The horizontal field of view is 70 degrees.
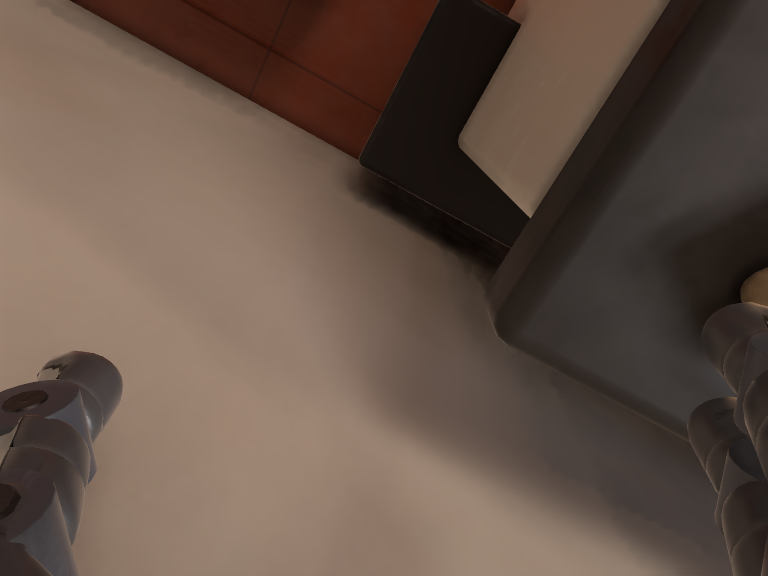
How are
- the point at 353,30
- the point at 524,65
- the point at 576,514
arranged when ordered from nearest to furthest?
the point at 576,514 → the point at 524,65 → the point at 353,30

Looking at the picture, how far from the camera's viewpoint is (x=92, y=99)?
20.22 inches

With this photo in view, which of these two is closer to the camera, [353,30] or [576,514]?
[576,514]

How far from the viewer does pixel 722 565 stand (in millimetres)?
323

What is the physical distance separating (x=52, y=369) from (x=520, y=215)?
0.653 m

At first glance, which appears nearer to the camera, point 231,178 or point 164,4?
point 231,178

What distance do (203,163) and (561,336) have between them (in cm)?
41.5

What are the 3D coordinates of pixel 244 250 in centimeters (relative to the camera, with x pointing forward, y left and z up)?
(37.8, 9.7, 2.6)

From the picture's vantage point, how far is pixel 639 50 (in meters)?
0.201

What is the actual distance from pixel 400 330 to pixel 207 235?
150 millimetres

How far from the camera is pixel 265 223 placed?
17.74 inches

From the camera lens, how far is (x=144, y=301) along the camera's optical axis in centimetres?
26.2

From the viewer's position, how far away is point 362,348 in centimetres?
33.6

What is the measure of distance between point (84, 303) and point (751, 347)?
24.2cm

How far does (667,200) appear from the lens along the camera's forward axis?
18.0 cm

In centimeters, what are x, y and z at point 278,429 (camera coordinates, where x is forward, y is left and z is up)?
(22.9, 4.4, -6.0)

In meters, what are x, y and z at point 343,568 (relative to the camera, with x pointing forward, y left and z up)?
(0.183, 0.014, -0.094)

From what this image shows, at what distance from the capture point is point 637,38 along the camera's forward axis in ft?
0.713

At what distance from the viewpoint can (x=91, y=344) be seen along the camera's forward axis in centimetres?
21.7

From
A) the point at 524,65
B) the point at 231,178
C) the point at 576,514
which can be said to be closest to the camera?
the point at 576,514

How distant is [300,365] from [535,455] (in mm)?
154

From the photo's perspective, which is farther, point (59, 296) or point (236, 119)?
point (236, 119)

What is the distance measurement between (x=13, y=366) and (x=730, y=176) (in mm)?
249
